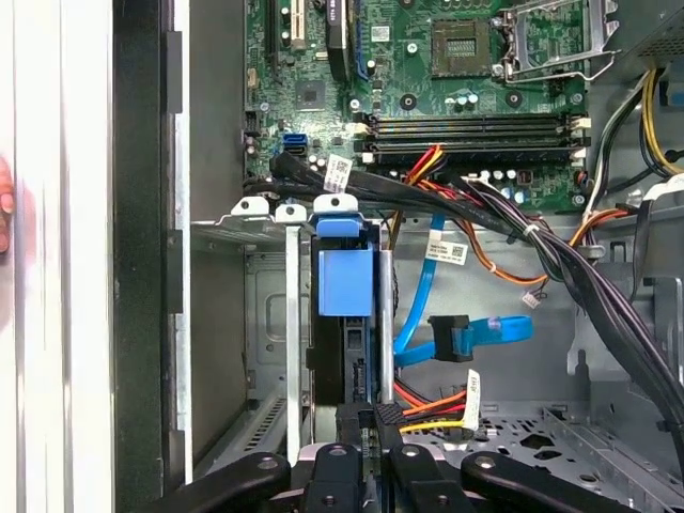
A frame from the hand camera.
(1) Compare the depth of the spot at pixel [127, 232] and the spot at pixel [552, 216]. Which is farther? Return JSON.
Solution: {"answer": "spot at pixel [552, 216]"}
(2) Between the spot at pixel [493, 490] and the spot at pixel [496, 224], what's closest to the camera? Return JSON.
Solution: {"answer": "spot at pixel [493, 490]"}
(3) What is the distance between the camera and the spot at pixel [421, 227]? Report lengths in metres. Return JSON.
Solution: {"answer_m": 0.314}
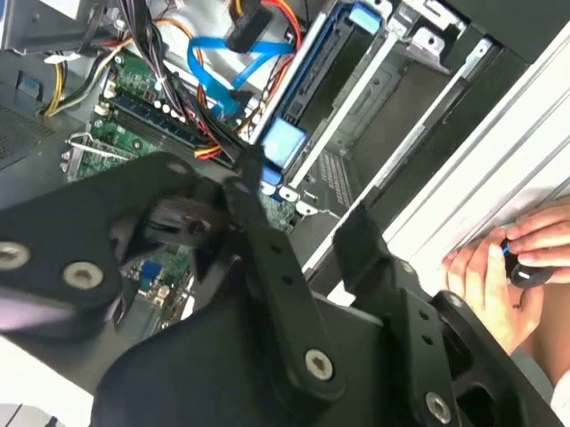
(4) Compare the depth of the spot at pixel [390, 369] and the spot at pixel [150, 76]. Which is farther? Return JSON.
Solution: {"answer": "spot at pixel [150, 76]"}
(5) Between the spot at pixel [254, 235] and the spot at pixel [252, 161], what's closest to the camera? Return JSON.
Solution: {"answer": "spot at pixel [254, 235]"}
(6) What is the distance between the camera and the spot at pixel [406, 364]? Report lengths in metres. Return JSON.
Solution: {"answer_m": 0.072}
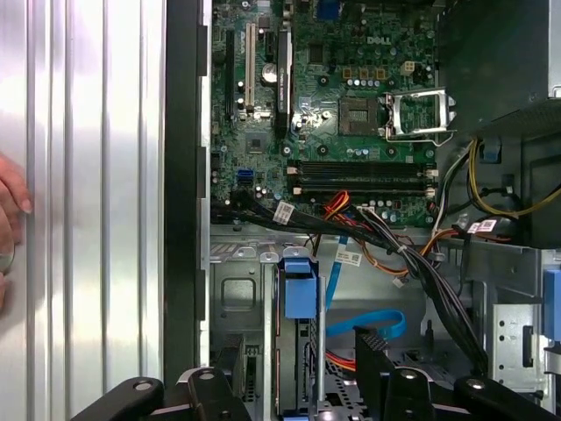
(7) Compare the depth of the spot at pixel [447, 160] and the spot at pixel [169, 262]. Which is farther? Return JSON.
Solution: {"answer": "spot at pixel [447, 160]"}
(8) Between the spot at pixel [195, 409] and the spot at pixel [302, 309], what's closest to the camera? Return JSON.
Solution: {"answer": "spot at pixel [195, 409]"}
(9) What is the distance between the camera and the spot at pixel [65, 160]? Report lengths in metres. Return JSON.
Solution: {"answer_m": 0.377}
